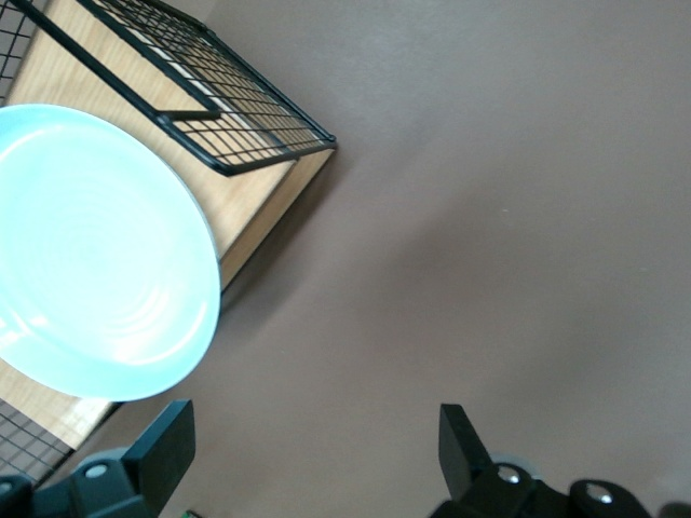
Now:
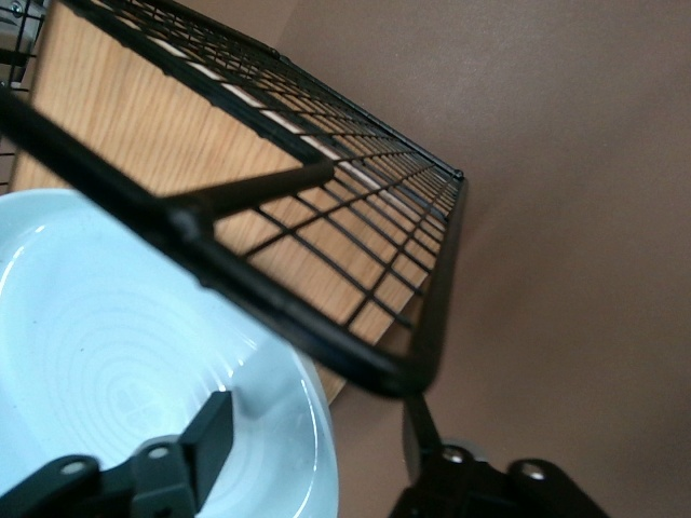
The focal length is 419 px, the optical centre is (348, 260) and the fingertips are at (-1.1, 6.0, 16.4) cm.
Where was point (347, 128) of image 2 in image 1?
[244, 95]
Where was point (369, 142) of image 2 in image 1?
[258, 106]
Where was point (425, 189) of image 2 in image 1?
[288, 138]
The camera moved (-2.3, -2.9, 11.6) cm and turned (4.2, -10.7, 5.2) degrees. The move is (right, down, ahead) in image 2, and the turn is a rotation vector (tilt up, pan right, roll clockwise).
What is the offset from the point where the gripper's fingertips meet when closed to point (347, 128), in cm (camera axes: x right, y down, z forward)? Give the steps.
Same point in image 1: (244, 95)
Lens distortion: small
Without the rotation = (244, 95) rotated by (-4.2, 10.7, -5.2) degrees = (313, 140)
Disparity in x = 313 - 347 = -34 px
Pixels from centre = 313 - 348 = -35 px
Depth = (focal length * move right - pixels from centre * move ahead) / disparity = (419 * (-2.3) - (-35) * 11.6) / (-34) = (-963.7 - (-406)) / (-34) = -557.7 / (-34) = 16.4 cm
Right of the camera = (x - centre x) * depth / focal length = (347 - 348) * 16.4 / 419 = 0.0 cm
Down from the camera = (y - centre y) * depth / focal length = (128 - 260) * 16.4 / 419 = -5.2 cm
Offset = (right, down, depth) - fingertips = (0.0, -5.2, 16.4) - (-1.1, 6.0, 16.4) = (1.1, -11.2, 0.0) cm
Between the fingers? no
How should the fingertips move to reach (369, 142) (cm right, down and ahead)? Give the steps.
Same point in image 1: (258, 106)
Lens distortion: small
Without the rotation = (258, 106) rotated by (-4.2, 10.7, -5.2) degrees = (327, 148)
Disparity in x = 327 - 369 = -42 px
Pixels from centre = 327 - 348 = -21 px
Depth = (focal length * move right - pixels from centre * move ahead) / disparity = (419 * (-2.3) - (-21) * 11.6) / (-42) = (-963.7 - (-243.6)) / (-42) = -720.1 / (-42) = 17.1 cm
Right of the camera = (x - centre x) * depth / focal length = (369 - 348) * 17.1 / 419 = 0.9 cm
Down from the camera = (y - centre y) * depth / focal length = (142 - 260) * 17.1 / 419 = -4.8 cm
Offset = (right, down, depth) - fingertips = (0.9, -4.8, 17.1) - (-1.1, 6.0, 16.4) = (2.0, -10.8, 0.7) cm
Between the fingers? no
